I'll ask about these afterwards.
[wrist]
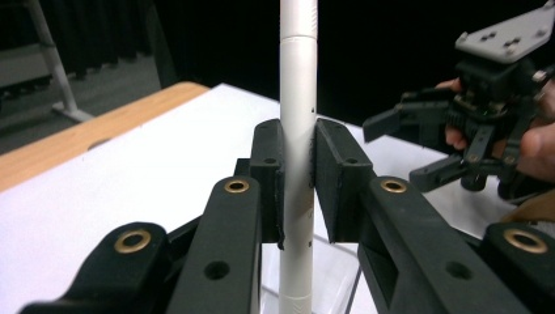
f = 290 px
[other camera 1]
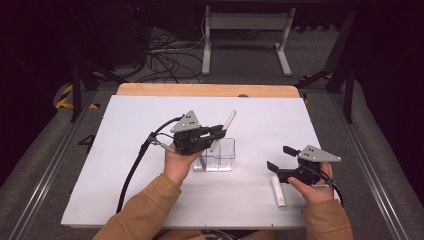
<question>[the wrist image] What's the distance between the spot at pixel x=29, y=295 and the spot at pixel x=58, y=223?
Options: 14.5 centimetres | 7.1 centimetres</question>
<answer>7.1 centimetres</answer>
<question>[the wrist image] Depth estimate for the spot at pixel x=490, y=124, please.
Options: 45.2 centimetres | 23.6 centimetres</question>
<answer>23.6 centimetres</answer>
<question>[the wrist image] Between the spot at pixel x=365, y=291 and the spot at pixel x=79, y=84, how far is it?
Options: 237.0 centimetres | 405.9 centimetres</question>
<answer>237.0 centimetres</answer>
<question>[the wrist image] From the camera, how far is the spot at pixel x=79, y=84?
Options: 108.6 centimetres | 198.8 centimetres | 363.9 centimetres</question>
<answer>198.8 centimetres</answer>
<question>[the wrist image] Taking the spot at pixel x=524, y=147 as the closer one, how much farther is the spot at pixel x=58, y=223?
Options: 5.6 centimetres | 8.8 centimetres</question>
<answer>5.6 centimetres</answer>
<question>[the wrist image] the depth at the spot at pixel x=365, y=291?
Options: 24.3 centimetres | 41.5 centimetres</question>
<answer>24.3 centimetres</answer>
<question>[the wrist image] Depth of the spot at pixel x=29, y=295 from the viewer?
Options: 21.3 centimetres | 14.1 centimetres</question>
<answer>21.3 centimetres</answer>
